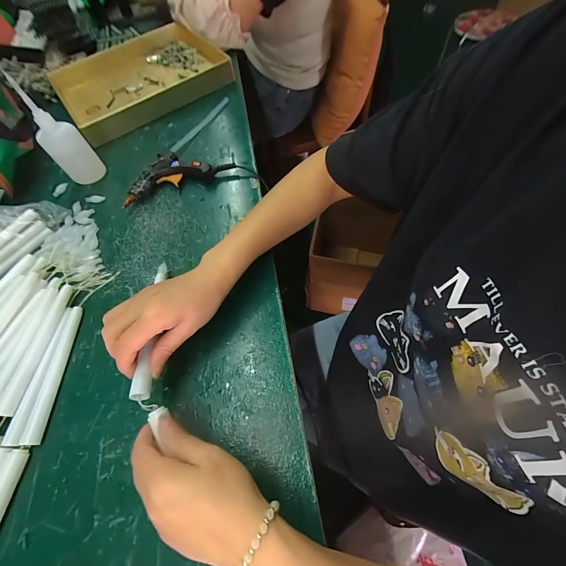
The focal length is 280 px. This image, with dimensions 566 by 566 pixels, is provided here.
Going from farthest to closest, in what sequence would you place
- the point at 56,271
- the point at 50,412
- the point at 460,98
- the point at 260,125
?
1. the point at 260,125
2. the point at 56,271
3. the point at 50,412
4. the point at 460,98

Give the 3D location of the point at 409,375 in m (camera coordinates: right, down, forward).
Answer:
(0.149, 0.108, 0.332)

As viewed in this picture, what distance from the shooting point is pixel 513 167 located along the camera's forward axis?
0.186m

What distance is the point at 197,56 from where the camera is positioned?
2.086 feet

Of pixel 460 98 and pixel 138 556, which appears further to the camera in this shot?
pixel 138 556

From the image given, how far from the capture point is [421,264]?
280mm

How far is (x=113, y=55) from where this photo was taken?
581 millimetres

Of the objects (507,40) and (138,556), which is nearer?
(507,40)

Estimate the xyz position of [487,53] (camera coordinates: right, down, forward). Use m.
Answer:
(0.145, -0.163, 0.201)

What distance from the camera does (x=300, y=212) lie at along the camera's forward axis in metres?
0.348

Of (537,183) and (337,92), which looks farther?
(337,92)

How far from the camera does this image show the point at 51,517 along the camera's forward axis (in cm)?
25.8

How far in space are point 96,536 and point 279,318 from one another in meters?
0.258

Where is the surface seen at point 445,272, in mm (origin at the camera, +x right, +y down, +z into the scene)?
(142, -9, 247)

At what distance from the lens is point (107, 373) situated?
0.316 m

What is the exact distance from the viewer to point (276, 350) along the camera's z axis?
31.6 cm

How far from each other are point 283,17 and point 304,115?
0.348m

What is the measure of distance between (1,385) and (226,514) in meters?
0.282

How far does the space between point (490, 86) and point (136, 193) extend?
0.436m

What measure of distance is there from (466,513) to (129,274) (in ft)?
1.558

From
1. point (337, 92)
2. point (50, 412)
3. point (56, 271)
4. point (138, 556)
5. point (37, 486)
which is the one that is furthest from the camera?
point (337, 92)

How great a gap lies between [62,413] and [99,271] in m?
0.177

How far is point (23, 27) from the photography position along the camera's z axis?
27.31 inches
